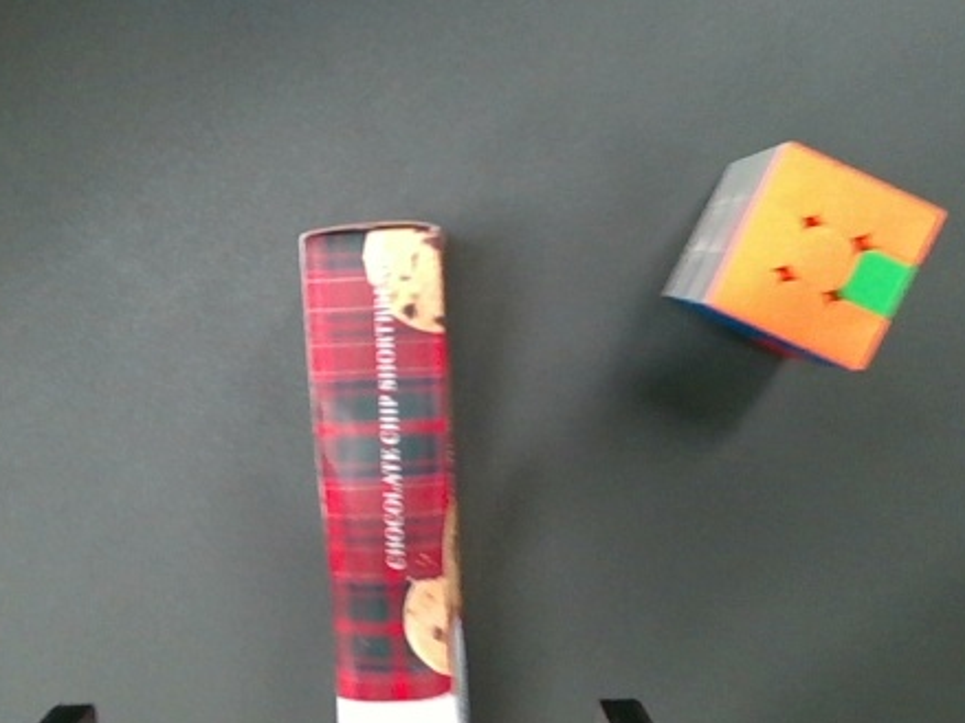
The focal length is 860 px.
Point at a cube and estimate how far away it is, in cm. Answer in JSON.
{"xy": [803, 256], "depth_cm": 27.0}
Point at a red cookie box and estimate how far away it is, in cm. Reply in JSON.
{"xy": [394, 574], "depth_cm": 25.6}
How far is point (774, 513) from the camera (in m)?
0.34
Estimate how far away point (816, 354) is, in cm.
27.6
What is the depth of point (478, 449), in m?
0.34
